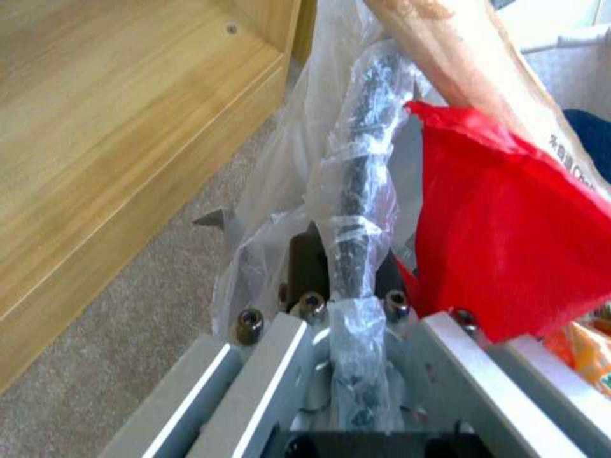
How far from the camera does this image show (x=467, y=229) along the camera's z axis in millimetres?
108

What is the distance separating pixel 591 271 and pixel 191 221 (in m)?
0.391

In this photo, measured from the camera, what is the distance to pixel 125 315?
35.0cm

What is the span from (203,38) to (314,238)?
1.152ft

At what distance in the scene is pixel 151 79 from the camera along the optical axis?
355 millimetres

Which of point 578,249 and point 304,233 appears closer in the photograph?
point 578,249

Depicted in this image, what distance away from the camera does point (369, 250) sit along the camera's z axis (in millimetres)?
109

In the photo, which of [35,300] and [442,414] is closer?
[442,414]

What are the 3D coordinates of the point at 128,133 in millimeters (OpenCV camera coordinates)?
(-187, -78, 327)

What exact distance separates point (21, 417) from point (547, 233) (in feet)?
1.405

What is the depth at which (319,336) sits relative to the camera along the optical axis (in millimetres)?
98

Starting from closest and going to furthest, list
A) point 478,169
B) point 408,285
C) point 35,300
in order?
1. point 478,169
2. point 408,285
3. point 35,300

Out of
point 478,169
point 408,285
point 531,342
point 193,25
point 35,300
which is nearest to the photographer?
point 531,342

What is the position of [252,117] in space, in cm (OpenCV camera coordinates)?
(-7.4, -12.1, 44.0)

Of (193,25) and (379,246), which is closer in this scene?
(379,246)

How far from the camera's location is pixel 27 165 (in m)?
0.292

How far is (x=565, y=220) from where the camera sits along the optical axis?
0.089 meters

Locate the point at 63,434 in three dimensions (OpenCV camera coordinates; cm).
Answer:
(-23.8, 15.1, 30.3)

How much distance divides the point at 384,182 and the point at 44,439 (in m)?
0.376

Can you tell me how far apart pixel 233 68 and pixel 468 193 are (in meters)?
0.350

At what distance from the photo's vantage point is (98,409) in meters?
0.316

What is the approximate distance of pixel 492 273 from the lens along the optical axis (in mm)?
104

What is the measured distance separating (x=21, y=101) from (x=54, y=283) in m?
0.152
